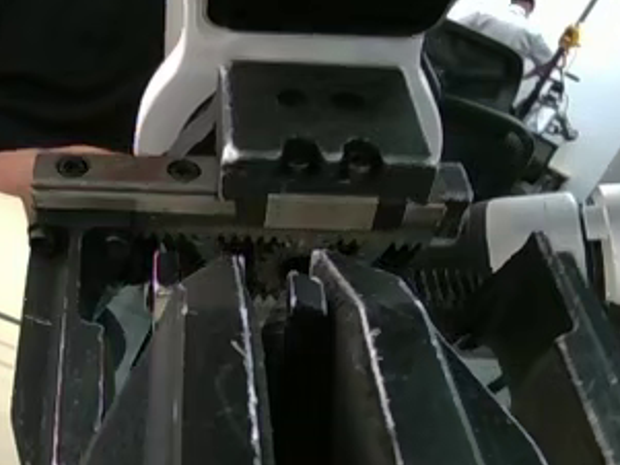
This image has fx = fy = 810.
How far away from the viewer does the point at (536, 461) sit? It's 6.7 centimeters away.
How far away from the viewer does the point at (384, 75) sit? It's 14.3 centimeters away.
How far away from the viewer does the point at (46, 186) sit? It's 13.2 centimeters away.
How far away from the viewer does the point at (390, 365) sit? It's 7.0 centimeters away.
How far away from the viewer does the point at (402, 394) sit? It's 6.7 centimeters away.
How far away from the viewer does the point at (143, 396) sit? It's 6.6 centimeters away.
